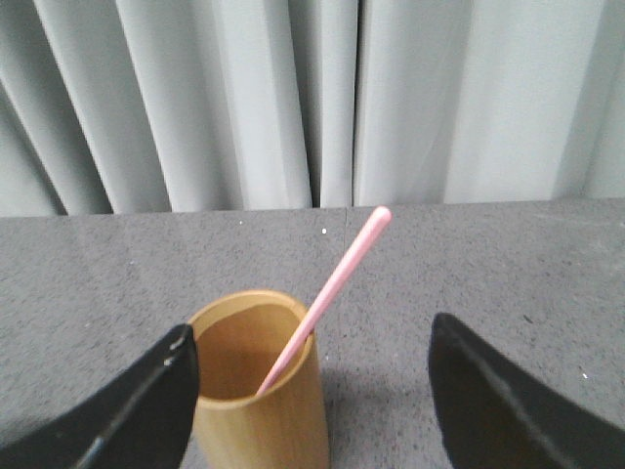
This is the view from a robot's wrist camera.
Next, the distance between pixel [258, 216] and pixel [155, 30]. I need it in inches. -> 9.5
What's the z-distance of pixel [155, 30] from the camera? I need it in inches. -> 20.3
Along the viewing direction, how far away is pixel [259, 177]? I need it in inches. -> 24.3
